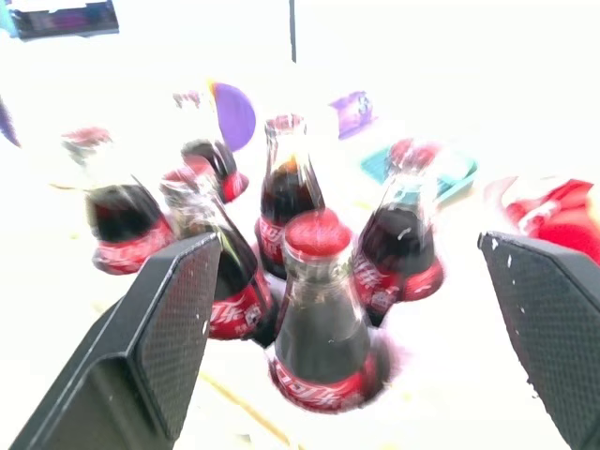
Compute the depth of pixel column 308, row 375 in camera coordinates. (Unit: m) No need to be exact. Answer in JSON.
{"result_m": 0.18}
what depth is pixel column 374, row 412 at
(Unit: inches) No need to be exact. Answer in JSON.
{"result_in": 7}
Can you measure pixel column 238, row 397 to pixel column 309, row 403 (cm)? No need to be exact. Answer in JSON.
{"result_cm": 4}
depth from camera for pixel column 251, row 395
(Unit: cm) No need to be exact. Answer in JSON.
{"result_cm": 19}
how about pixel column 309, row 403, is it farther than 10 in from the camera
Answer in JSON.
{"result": false}
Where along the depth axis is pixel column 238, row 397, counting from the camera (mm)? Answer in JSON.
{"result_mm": 190}
